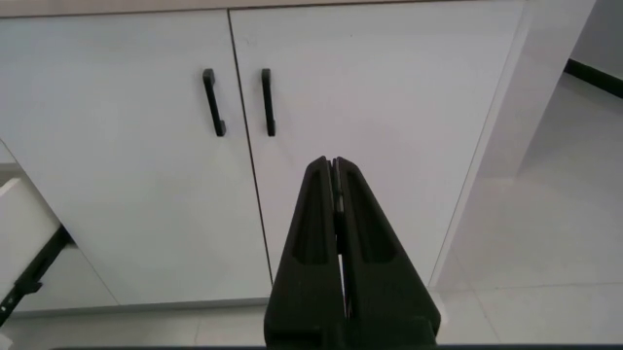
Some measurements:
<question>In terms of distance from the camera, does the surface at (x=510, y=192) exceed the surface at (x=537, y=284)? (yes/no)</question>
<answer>Yes.</answer>
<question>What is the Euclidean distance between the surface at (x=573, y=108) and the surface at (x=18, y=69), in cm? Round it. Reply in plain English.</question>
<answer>Between the surface at (x=573, y=108) and the surface at (x=18, y=69), the distance is 203 cm.</answer>
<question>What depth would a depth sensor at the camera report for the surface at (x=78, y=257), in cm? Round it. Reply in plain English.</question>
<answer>Seen from the camera, the surface at (x=78, y=257) lies at a depth of 70 cm.</answer>
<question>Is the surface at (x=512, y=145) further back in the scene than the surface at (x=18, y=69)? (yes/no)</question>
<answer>Yes.</answer>
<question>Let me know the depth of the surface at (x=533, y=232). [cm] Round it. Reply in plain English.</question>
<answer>The distance from the camera to the surface at (x=533, y=232) is 99 cm.</answer>
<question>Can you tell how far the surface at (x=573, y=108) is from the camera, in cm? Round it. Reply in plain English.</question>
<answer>The surface at (x=573, y=108) appears at a camera distance of 151 cm.</answer>
